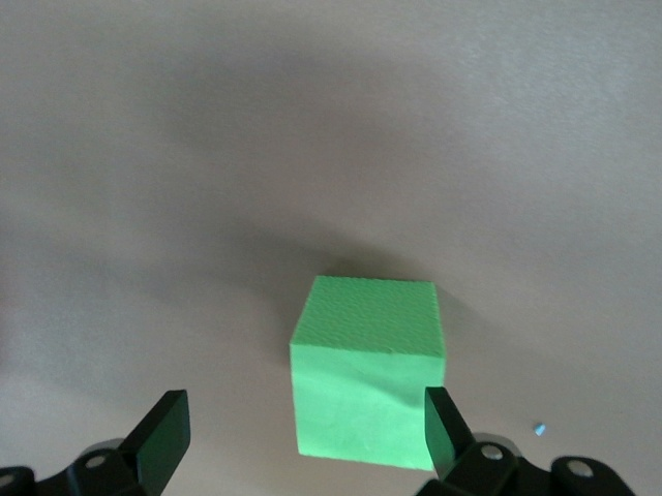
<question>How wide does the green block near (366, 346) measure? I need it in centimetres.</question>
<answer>5.8 centimetres</answer>
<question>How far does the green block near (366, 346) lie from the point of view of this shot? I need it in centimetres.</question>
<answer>15.4 centimetres</answer>
